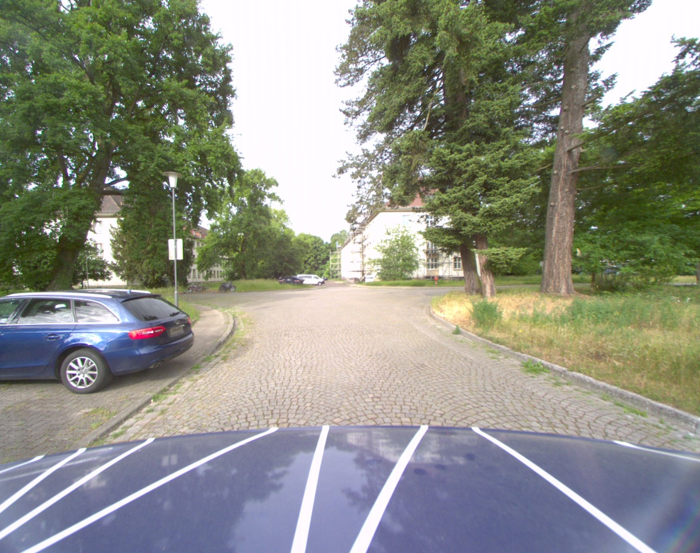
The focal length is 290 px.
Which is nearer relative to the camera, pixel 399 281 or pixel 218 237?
pixel 399 281

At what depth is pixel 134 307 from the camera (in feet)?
14.4

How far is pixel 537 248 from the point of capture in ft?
58.2

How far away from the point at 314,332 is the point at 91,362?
219 inches

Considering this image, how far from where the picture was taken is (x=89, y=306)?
4.03m

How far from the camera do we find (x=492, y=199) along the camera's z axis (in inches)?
460

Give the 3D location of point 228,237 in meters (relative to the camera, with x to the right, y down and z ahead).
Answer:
(-21.48, -6.85, 49.55)

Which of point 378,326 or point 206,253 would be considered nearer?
point 378,326

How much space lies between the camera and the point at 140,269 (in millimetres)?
33097

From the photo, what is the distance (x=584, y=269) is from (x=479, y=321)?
7.12m

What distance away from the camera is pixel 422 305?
1661 cm

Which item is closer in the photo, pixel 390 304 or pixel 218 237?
pixel 390 304

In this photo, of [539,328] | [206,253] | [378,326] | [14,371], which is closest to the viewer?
[14,371]

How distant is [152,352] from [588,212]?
18543mm

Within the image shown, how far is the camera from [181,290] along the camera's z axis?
107 feet

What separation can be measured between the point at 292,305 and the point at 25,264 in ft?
62.8

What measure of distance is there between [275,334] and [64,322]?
524 centimetres

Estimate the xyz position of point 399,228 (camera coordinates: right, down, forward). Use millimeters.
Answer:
(7011, -6904, 43030)

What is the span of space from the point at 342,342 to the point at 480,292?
9.69 metres

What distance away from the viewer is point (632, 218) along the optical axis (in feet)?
39.0

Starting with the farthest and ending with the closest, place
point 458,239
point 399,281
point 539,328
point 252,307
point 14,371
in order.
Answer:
point 399,281, point 252,307, point 458,239, point 539,328, point 14,371

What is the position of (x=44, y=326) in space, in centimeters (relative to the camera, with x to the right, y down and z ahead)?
(-481, 78, 418)

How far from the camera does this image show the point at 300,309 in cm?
1428
